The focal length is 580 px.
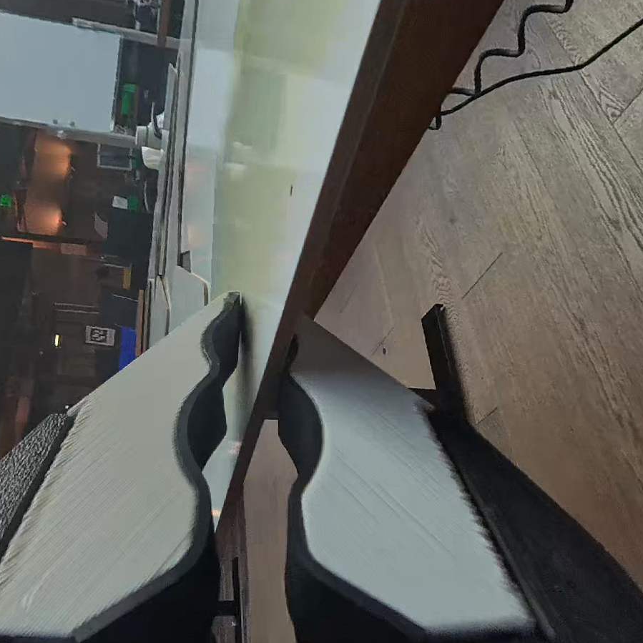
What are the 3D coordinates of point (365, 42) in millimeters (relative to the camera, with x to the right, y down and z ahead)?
(7, -50, 110)

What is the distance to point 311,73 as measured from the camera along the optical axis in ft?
0.340

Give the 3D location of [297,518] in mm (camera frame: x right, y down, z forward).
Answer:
(-4, 26, 75)

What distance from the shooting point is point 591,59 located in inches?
46.30

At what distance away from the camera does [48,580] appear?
0.063 metres

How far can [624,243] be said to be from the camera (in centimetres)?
104.9

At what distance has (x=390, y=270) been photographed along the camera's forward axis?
186.7 centimetres

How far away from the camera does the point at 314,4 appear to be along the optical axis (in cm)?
17.6

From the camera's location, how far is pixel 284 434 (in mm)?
109

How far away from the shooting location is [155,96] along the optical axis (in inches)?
104.52

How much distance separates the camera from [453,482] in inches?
3.31

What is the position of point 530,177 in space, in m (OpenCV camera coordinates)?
(0.425, -0.296, 1.298)
